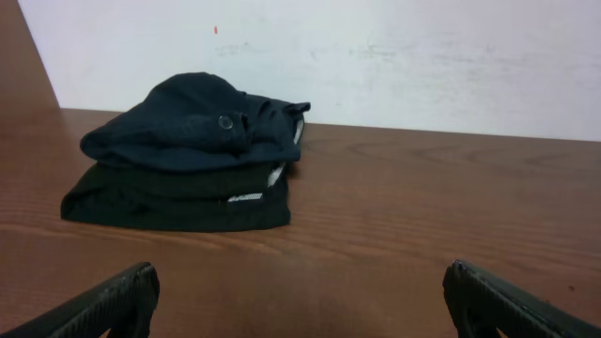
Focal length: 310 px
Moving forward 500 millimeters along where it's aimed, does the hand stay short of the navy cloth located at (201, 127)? No.
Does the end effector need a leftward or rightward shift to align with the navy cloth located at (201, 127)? Left.
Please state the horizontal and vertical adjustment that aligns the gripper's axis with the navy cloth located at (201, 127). Left: 121 millimeters; down: 42 millimeters.
